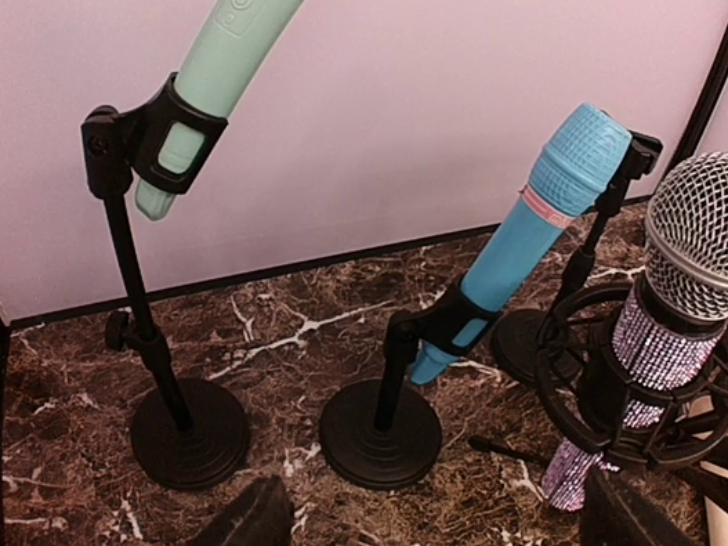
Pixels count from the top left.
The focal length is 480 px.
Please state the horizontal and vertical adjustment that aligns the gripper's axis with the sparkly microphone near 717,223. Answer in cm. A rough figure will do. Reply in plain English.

The sideways and vertical offset from the gripper's axis to the sparkly microphone near 717,223 is 10 cm to the right and 4 cm up.

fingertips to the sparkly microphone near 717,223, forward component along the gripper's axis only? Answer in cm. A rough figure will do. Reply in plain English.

The along-axis distance from the fingertips to the sparkly microphone near 717,223 works out to 7 cm.

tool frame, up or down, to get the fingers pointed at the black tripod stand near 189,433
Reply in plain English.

To aim directly at the black tripod stand near 189,433, the end effector must shift, in its own frame, down.

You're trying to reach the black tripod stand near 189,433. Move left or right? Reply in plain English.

With the gripper as reference, the black tripod stand near 189,433 sits to the left.

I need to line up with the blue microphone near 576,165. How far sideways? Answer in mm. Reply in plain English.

Lining my fingers up with the blue microphone near 576,165 takes a sideways move of 81 mm to the right.

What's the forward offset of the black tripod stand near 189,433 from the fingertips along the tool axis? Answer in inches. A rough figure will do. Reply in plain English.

Moving straight along its axis, the tool tip reaches the level of the black tripod stand near 189,433 after 8 in.

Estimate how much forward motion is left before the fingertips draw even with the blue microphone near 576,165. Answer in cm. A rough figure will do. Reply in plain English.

Projected onto the approach axis, the distance from the fingertips to the blue microphone near 576,165 comes to 19 cm.

